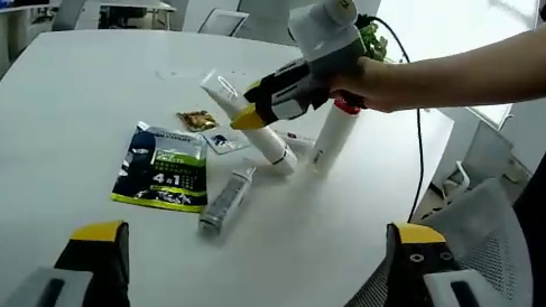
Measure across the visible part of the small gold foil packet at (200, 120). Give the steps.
Real size ≈ 6.3 cm
Edge pixels: (182, 122), (215, 119)
Apparent size = sqrt((215 - 182)^2 + (122 - 119)^2) = 33 px
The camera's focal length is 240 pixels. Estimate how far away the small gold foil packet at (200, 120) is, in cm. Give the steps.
Depth = focal length * real size / apparent size = 240 * 6.3 / 33 = 45.8 cm
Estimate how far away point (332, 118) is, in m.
0.349
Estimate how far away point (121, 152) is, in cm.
29.5
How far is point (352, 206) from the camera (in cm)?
33.3
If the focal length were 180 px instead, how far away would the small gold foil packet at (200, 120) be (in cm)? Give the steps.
Depth = focal length * real size / apparent size = 180 * 6.3 / 33 = 34.4 cm
